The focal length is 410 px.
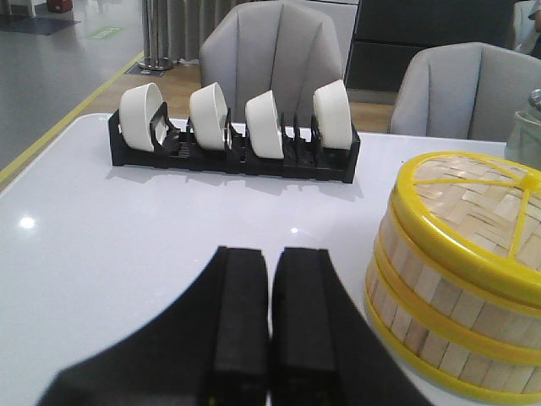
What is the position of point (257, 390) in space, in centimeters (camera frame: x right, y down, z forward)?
(-0.2, 3.5, 7.0)

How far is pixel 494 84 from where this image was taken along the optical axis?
105.2cm

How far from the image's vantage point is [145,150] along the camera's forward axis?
0.68 m

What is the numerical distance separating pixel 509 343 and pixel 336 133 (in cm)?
41.2

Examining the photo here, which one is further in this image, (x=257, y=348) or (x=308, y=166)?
(x=308, y=166)

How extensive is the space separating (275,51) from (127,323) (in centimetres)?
123.8

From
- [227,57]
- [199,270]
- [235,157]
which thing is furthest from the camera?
[227,57]

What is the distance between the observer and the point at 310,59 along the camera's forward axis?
1.42 metres

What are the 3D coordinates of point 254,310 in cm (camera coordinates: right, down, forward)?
(-0.4, 2.6, 8.7)

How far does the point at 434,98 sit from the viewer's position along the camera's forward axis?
3.406 ft

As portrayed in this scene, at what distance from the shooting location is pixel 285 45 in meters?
1.46

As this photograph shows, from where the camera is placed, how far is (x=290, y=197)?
652 millimetres

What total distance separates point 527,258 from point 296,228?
0.31m

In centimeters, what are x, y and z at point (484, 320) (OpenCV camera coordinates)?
(17.1, 10.9, 33.6)

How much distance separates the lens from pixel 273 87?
1.51 metres

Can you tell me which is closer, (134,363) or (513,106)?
(134,363)

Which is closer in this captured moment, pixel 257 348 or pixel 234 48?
pixel 257 348

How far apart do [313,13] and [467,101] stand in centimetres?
64.0

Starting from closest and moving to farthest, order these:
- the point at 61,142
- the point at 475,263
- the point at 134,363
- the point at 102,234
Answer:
the point at 134,363 → the point at 475,263 → the point at 102,234 → the point at 61,142

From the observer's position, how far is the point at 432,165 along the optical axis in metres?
0.44

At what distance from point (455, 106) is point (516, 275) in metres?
0.85

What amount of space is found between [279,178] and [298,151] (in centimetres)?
6.9

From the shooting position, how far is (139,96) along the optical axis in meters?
0.66
